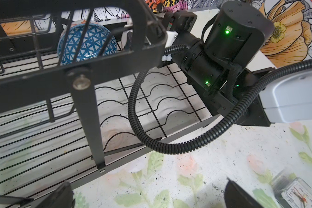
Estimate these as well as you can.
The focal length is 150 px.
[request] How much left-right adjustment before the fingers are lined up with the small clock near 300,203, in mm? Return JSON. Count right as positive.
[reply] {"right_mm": 283}
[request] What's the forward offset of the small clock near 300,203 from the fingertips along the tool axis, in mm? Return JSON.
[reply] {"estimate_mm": 115}
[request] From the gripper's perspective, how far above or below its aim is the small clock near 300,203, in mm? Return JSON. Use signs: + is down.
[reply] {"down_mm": 196}
